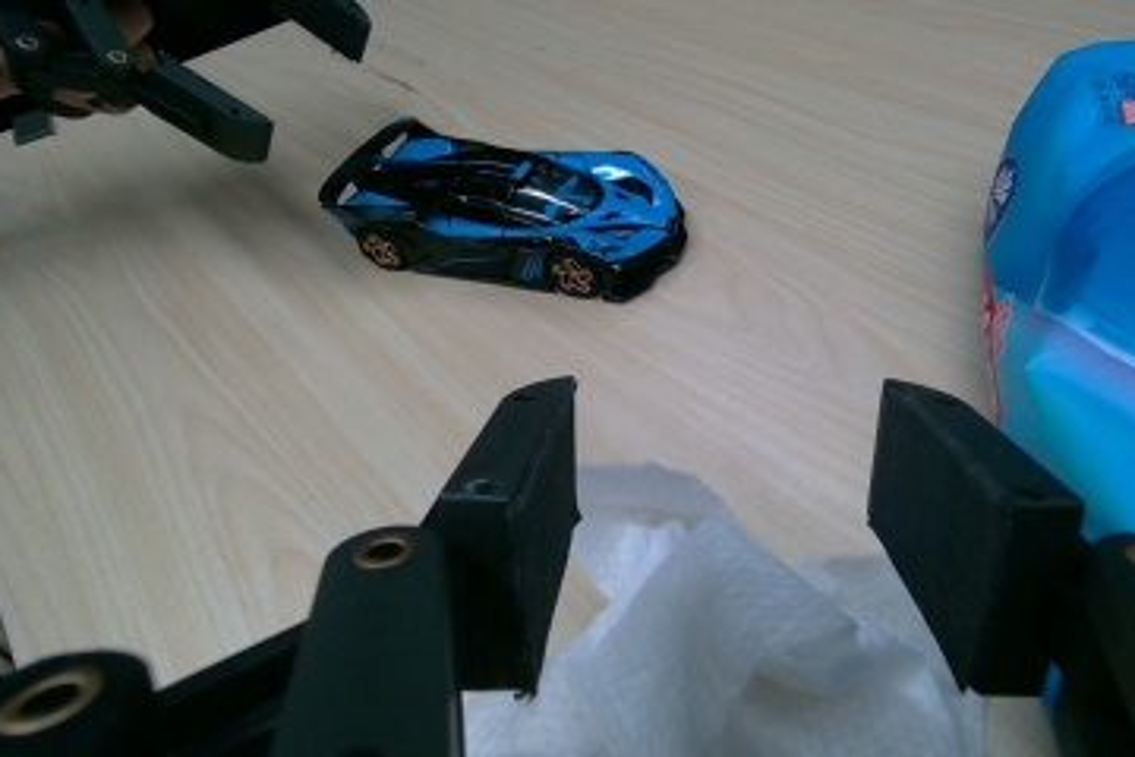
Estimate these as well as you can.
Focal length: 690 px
Distance (the car near 465,209, the wipe near 739,657) ... 20.1 centimeters
the car near 465,209 long side ... 15.4 centimeters
far object the wipe near 739,657 vs the car near 465,209 ... The car
